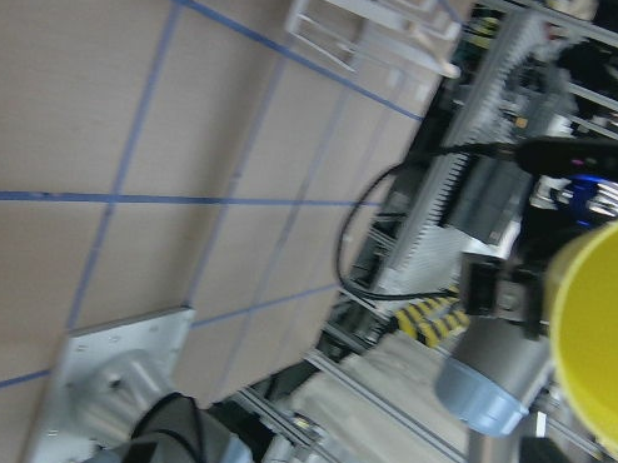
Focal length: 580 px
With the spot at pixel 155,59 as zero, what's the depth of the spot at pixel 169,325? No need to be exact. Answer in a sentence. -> The spot at pixel 169,325 is farther by 0.20 m.
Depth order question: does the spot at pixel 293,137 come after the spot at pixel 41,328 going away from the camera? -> Yes
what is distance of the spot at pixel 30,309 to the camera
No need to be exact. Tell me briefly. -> Approximately 0.61 m.
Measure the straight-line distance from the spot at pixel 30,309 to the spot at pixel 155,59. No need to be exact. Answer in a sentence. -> The distance is about 0.30 m.
